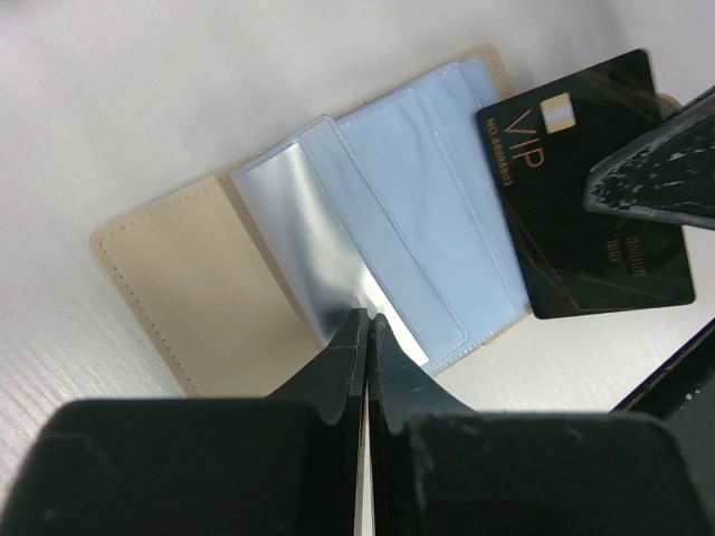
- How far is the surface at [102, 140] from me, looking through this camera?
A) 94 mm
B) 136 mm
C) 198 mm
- B)
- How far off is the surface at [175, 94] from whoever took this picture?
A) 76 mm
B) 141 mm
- B)
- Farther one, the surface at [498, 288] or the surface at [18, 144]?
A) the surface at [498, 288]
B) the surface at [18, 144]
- A)
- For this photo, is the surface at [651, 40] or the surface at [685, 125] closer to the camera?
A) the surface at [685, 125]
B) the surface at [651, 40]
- A)
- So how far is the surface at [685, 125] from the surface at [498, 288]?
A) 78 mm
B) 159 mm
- A)
